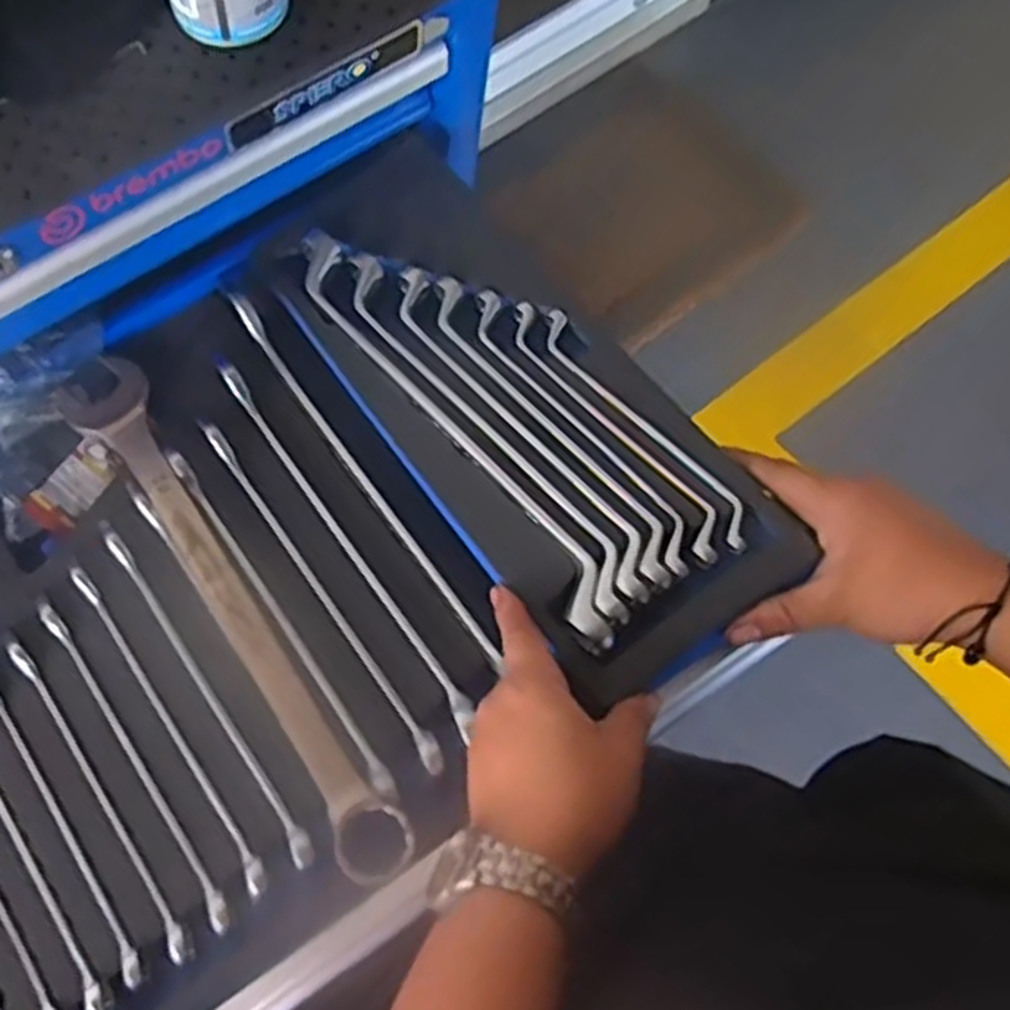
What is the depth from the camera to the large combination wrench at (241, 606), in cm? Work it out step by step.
Edges: (99, 363), (406, 865)
Physical size across the view ~ 34.8 cm
Apparent size = sqrt((406 - 99)**2 + (865 - 363)**2) = 588 px
Focal length ~ 970 px
Depth = focal length * physical size / apparent size = 970 * 34.8 / 588 = 57.4 cm
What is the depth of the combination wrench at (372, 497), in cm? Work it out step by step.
Edges: (231, 291), (496, 664)
Physical size across the view ~ 28.2 cm
Apparent size = sqrt((496 - 231)**2 + (664 - 291)**2) = 458 px
Depth = focal length * physical size / apparent size = 970 * 28.2 / 458 = 59.7 cm
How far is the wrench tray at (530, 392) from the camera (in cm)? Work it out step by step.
Edges: (348, 169), (711, 647)
Physical size across the view ~ 36.2 cm
Apparent size = sqrt((711 - 348)**2 + (647 - 169)**2) = 600 px
Depth = focal length * physical size / apparent size = 970 * 36.2 / 600 = 58.5 cm
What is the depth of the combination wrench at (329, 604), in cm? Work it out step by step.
Edges: (210, 422), (442, 772)
Physical size across the view ~ 24.9 cm
Apparent size = sqrt((442 - 210)**2 + (772 - 422)**2) = 420 px
Depth = focal length * physical size / apparent size = 970 * 24.9 / 420 = 57.5 cm
